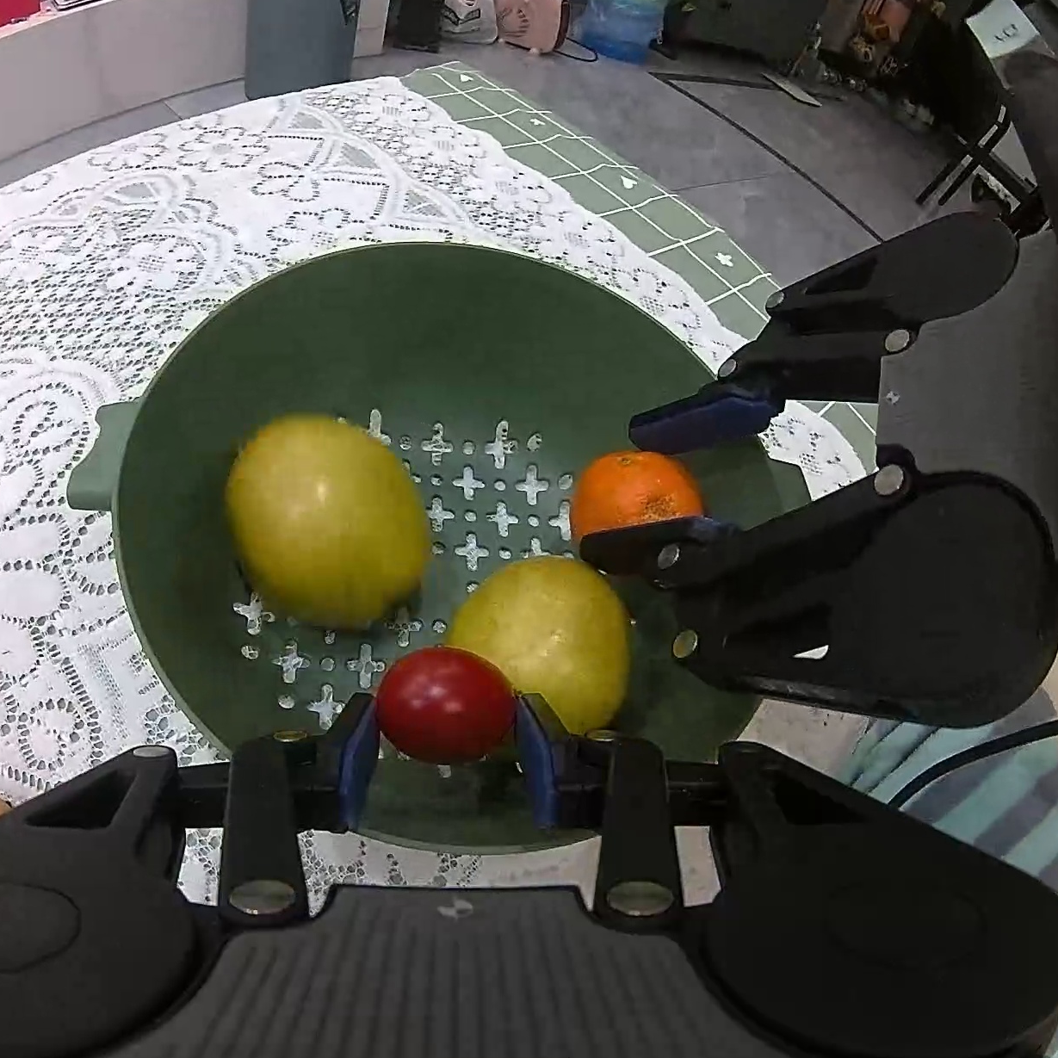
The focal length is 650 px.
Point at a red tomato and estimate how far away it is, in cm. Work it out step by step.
Location: (442, 703)
Opposite edges: (445, 647), (445, 763)
Span in the image = 763 − 647 = 116 px
Real span ≈ 2.6 cm
Distance = focal length × real span / span in the image = 650 × 2.6 / 116 = 14.6 cm
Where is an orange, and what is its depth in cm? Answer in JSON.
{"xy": [629, 485], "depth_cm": 20.0}
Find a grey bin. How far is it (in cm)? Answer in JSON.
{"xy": [300, 31], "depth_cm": 98.0}
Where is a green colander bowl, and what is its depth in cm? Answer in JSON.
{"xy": [495, 369], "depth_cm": 25.2}
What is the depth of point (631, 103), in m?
1.473
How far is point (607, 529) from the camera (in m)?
0.188
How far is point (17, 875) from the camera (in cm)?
5.4
